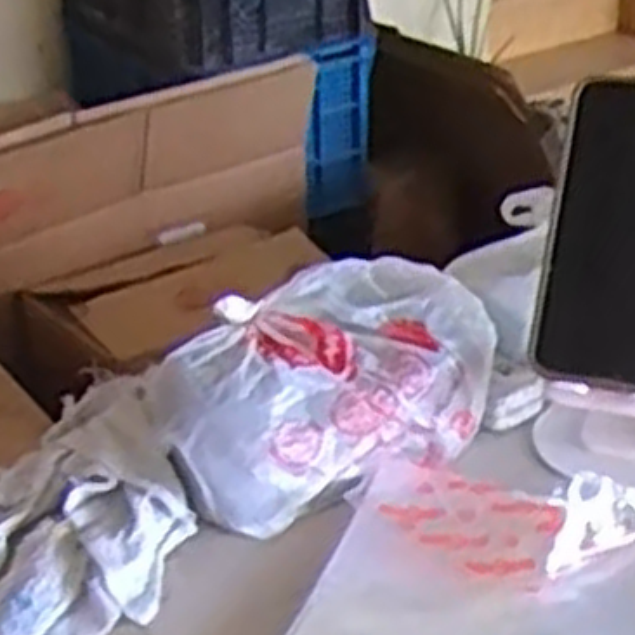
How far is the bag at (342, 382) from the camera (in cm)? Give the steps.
Opposite edges: (168, 450), (488, 314)
True size ≈ 18.0 cm
Apparent size = sqrt((488 - 168)^2 + (450 - 314)^2) = 348 px
Focal length ≈ 1240 px
Distance from the camera = focal length * true size / apparent size = 1240 * 18.0 / 348 = 64.1 cm
